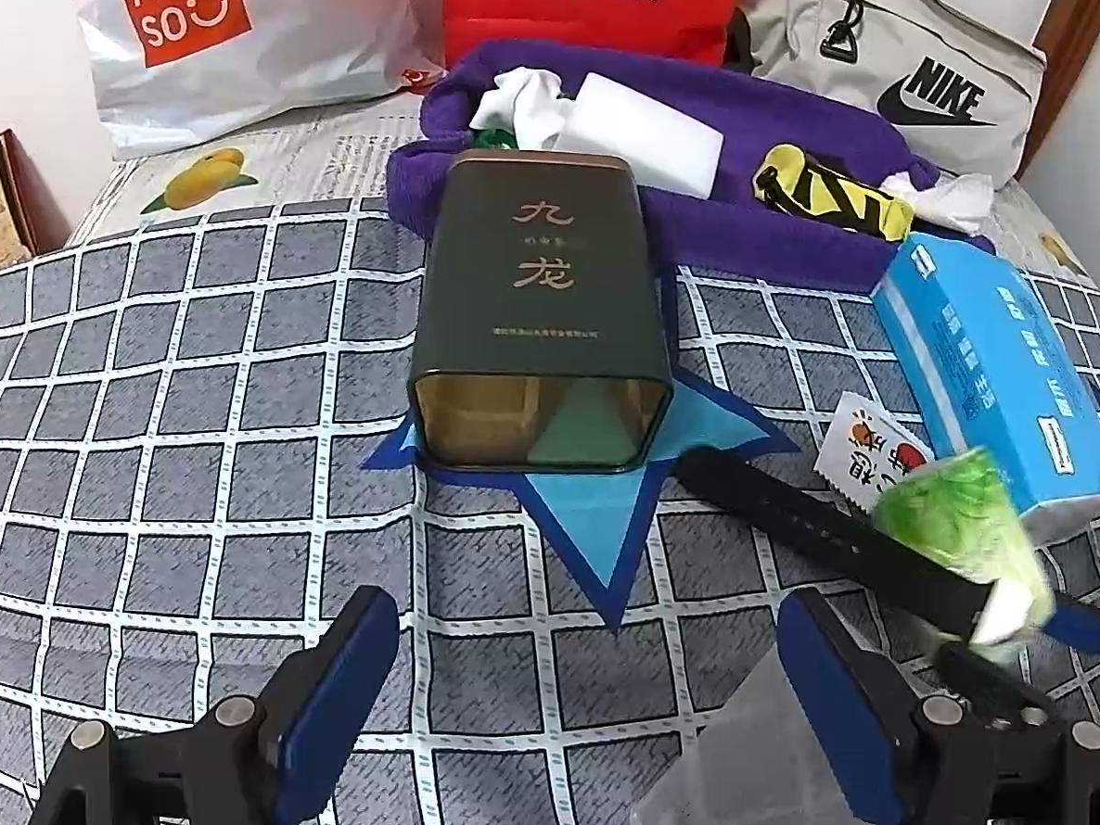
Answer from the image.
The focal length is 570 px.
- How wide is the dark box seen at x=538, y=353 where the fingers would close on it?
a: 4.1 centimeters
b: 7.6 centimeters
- b
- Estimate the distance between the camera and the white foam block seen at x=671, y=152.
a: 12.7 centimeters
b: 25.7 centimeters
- b
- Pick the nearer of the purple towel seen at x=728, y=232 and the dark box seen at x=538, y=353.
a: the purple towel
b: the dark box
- b
